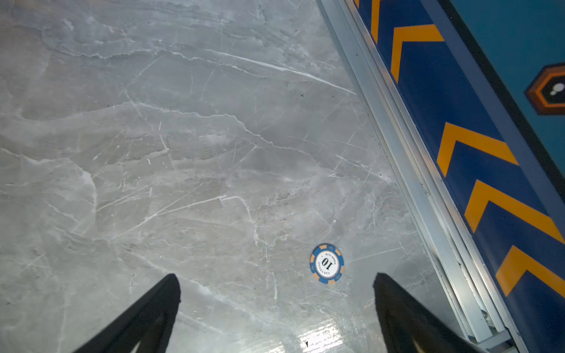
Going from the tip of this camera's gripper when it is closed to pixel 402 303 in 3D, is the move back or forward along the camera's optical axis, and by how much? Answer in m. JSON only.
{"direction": "back", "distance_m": 0.021}

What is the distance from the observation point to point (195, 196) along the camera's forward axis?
0.247 metres

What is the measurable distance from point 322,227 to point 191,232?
0.159m

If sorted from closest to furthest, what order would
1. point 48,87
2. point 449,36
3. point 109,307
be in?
point 109,307 < point 449,36 < point 48,87

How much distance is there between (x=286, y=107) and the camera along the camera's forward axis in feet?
0.917

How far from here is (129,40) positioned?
0.297 meters

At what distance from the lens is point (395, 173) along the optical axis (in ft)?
0.865

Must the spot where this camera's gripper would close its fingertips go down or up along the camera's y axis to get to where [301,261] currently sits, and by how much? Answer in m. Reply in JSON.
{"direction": "down", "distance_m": 0.050}

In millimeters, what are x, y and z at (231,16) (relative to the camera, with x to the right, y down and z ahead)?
(-71, -230, 313)

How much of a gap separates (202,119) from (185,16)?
0.171 m

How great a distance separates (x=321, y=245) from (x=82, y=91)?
0.376 metres

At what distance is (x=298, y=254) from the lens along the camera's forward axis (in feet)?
0.774

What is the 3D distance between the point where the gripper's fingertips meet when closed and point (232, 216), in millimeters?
158

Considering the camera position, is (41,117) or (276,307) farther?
(41,117)

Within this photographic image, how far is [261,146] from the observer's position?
265 millimetres

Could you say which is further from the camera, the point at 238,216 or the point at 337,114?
the point at 337,114

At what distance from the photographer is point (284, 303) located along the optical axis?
22.4cm

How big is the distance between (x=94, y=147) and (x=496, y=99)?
0.488 m

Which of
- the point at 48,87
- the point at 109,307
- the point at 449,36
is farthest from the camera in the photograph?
the point at 48,87

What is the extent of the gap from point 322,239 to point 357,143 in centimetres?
13.0

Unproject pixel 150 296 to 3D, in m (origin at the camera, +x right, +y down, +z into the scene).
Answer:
(-0.049, 0.046, 0.077)

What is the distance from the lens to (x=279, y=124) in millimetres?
273

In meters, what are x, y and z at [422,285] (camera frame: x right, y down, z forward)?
(0.171, 0.126, 0.232)

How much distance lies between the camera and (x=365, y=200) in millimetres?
253

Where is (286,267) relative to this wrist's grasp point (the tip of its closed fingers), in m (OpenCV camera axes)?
(0.013, 0.055, 0.138)

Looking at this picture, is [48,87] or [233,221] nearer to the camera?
[233,221]

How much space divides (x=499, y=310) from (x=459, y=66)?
29.0 cm
